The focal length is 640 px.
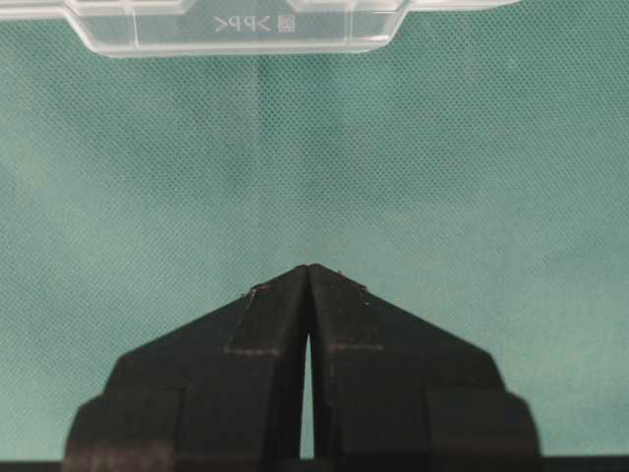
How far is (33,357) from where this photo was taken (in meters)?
0.222

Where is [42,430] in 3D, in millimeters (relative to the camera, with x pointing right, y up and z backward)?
(-97, -67, -232)

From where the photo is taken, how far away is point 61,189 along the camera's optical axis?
7.93 inches

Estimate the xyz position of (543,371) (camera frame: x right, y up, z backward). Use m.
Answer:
(0.090, -0.049, -0.247)

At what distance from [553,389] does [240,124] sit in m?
0.160

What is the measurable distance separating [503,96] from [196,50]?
97 mm

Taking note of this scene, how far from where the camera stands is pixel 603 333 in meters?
0.244

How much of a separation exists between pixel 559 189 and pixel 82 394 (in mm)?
182

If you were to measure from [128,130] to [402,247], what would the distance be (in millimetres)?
98

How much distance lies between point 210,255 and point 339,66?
0.074m

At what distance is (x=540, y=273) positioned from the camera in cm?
22.9

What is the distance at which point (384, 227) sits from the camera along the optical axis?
0.710 feet

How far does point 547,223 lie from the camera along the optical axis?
0.222 m

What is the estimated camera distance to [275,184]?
0.682ft

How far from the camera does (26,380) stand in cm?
22.5

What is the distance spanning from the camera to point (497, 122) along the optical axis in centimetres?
20.7

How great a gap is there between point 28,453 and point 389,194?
0.531ft

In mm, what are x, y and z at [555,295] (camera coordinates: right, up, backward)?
(90, -18, -234)
